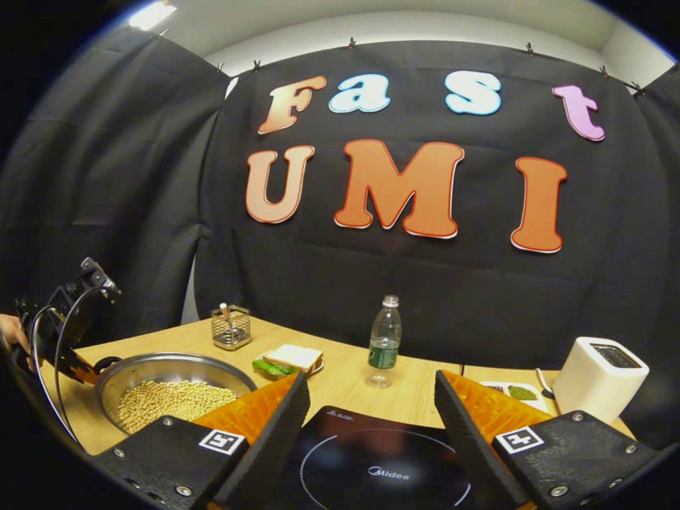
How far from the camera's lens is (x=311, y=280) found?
833 millimetres

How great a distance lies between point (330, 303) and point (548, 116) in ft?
3.142

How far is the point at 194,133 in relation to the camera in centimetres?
88.2

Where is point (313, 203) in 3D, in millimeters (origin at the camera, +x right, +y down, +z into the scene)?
(-85, -181, 801)

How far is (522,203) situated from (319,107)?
0.727 m

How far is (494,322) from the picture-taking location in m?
0.617

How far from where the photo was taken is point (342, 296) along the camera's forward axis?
0.794 meters

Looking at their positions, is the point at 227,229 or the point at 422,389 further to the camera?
the point at 227,229

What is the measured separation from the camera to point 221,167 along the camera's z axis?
95.4cm

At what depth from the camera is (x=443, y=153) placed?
62.7cm

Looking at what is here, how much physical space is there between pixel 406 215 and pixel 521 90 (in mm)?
613

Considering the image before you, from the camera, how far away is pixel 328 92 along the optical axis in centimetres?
75.7

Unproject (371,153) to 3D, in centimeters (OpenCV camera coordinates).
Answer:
(8.5, -33.2, 70.8)

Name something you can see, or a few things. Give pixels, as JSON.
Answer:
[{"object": "clear plastic bottle", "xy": [383, 350]}, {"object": "cooktop", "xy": [381, 473]}]

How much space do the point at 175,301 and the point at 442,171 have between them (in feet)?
3.687

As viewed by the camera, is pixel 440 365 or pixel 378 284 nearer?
pixel 440 365

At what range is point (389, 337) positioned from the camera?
0.482m

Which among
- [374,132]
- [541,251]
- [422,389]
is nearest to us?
[422,389]
